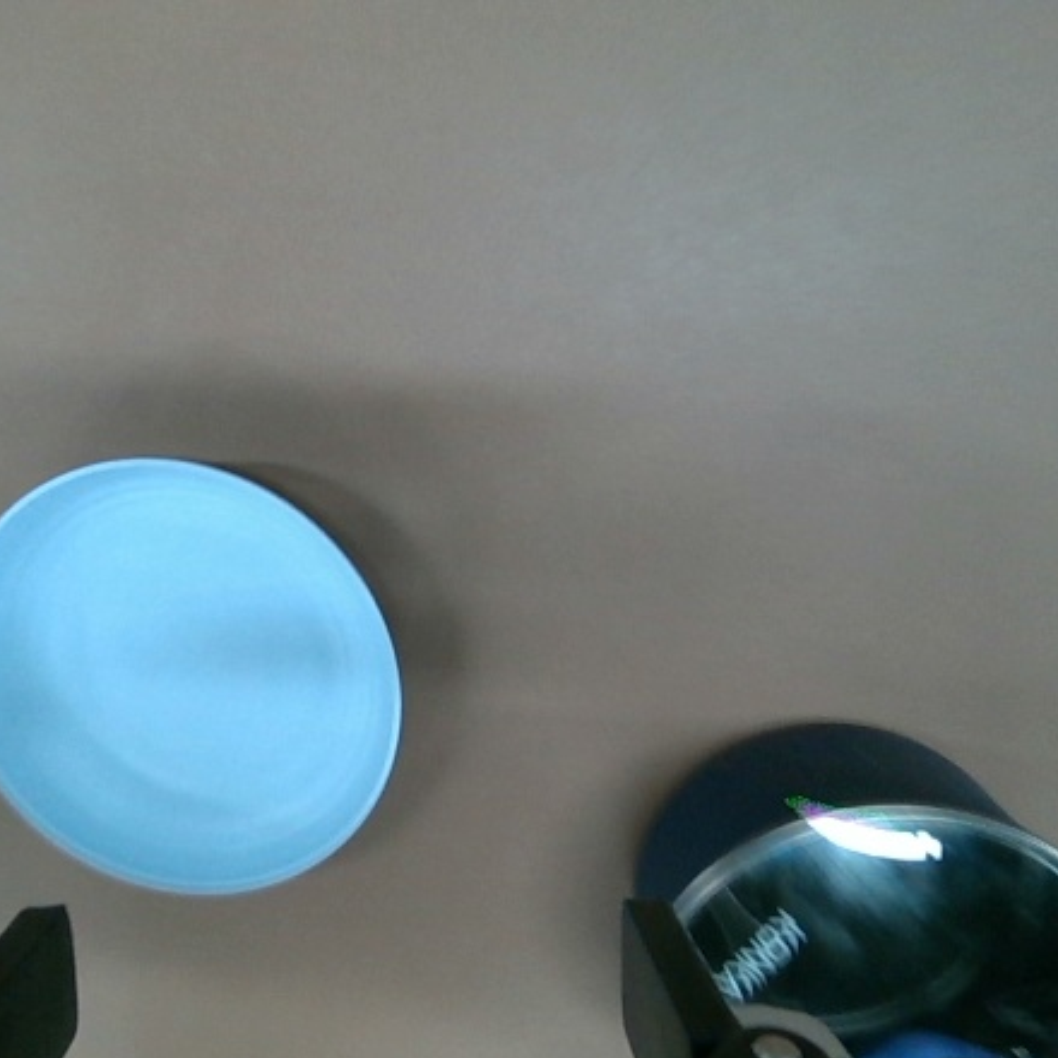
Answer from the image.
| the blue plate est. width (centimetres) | 19.9 |
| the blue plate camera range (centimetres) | 42.3 |
